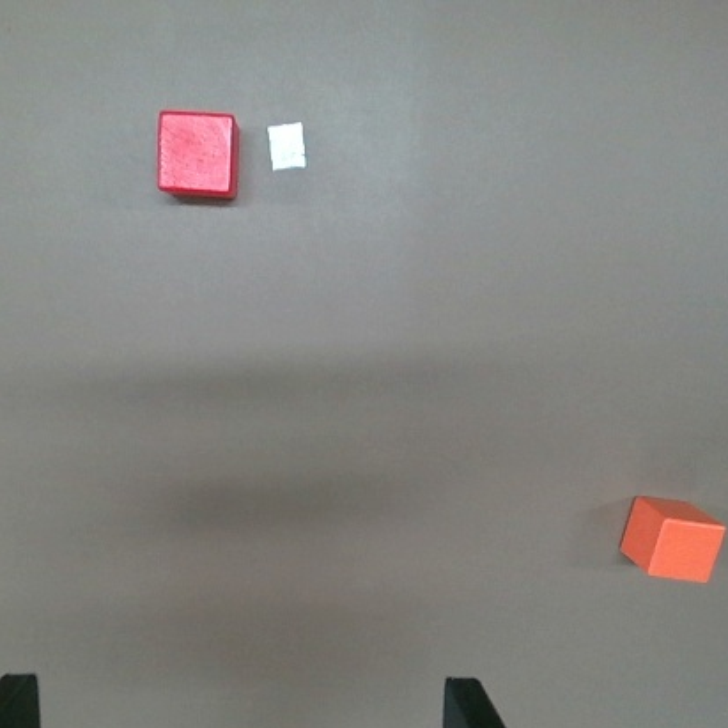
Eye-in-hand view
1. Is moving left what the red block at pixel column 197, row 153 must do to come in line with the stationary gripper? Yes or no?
No
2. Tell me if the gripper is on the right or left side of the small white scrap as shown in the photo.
Left
